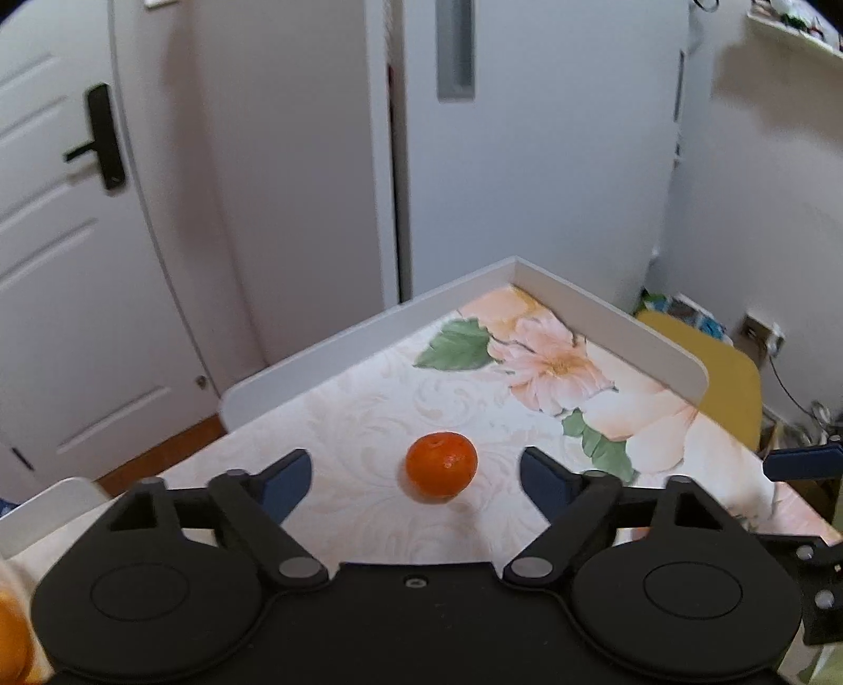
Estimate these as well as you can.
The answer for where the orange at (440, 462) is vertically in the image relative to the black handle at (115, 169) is down.
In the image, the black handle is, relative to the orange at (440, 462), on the left.
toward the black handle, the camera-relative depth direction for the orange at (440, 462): farther
